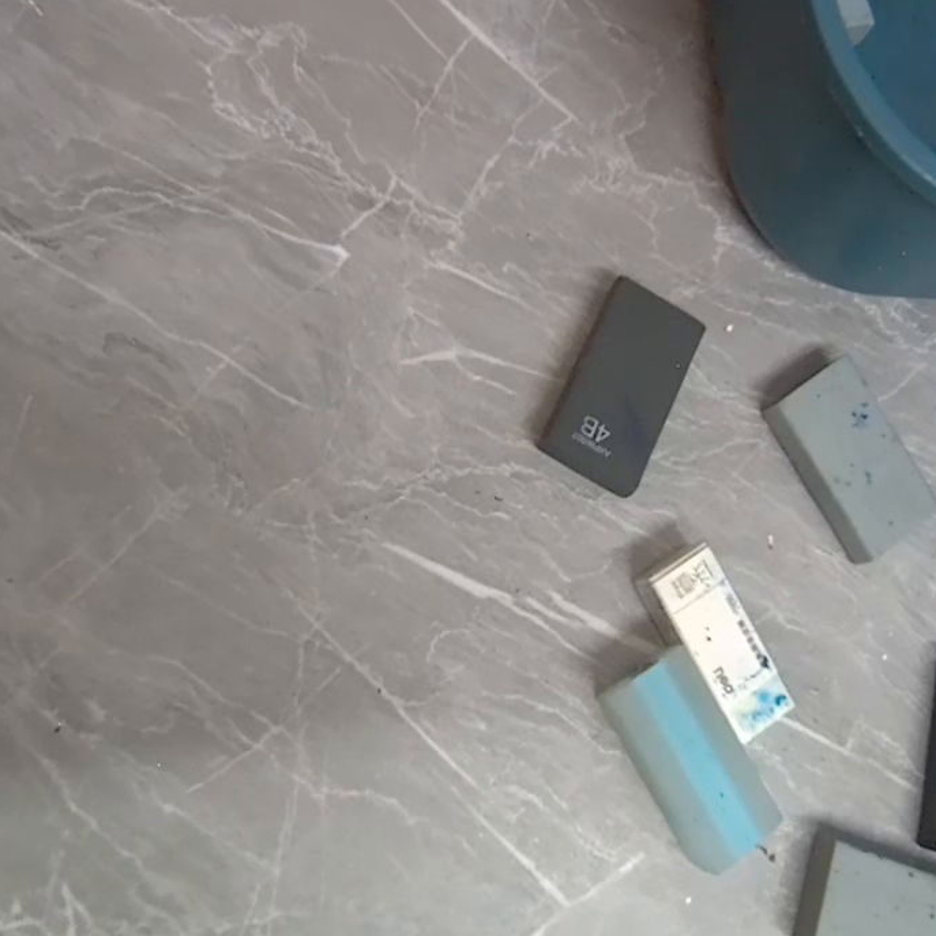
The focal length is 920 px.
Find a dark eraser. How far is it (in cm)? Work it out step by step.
Position in the image: (624, 380)
Endpoints: (582, 475), (665, 300)
Size in pixels = √((665 - 582)² + (475 - 300)²) = 194 px
Actual size ≈ 4.7 cm
Distance = focal length · actual size / size in pixels = 920 · 4.7 / 194 = 22.3 cm
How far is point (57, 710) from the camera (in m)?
0.193
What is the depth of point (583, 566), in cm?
22.1
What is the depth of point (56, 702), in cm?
19.3
